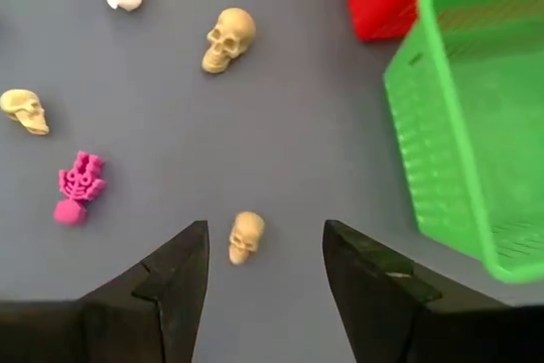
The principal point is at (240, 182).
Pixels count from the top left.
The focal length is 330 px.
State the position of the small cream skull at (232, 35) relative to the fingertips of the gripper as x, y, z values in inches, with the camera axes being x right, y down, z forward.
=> [-0.5, -3.5, 2.0]
